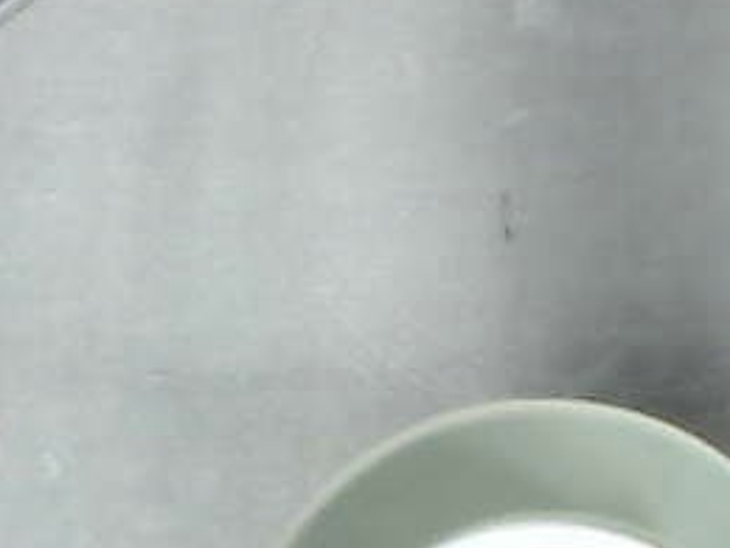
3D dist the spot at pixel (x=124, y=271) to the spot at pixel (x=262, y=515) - 9 cm
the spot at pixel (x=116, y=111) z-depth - 42 cm
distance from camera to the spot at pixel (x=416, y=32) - 41 cm
